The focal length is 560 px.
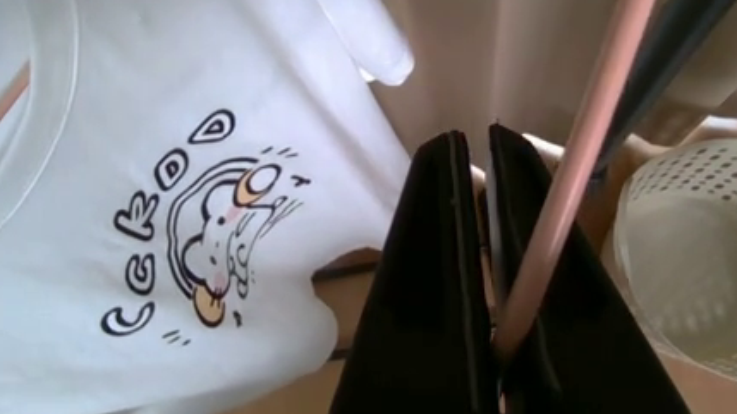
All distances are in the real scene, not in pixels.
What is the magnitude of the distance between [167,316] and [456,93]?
0.544m

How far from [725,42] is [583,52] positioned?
0.698 ft

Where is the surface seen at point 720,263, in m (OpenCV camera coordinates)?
(0.730, 0.119, 1.094)

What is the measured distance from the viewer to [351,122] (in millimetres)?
516

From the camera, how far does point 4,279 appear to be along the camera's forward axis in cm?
31.5

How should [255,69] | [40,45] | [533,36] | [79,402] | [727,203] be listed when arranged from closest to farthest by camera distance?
[40,45] < [255,69] < [79,402] < [533,36] < [727,203]

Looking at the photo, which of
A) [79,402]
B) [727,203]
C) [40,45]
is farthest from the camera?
[727,203]

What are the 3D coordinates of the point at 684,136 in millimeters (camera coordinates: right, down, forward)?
(649, -144, 1081)

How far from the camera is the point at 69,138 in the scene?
0.299 meters

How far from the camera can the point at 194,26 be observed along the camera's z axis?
0.315m

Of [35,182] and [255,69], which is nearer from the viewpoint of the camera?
[35,182]

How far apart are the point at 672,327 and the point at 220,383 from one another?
2.917 ft

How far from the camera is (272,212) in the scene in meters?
0.577

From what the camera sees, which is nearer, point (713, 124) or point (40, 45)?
point (40, 45)

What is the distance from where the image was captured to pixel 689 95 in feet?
3.111

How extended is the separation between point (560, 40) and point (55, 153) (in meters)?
0.690

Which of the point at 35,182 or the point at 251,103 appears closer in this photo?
the point at 35,182

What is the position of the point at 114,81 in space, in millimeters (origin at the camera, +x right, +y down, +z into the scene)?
(-128, -64, 298)

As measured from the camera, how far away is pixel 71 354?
39.1 cm

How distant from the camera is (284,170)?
511mm

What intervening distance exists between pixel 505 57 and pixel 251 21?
16.27 inches

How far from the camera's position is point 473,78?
2.466ft

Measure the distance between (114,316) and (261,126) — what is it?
163mm
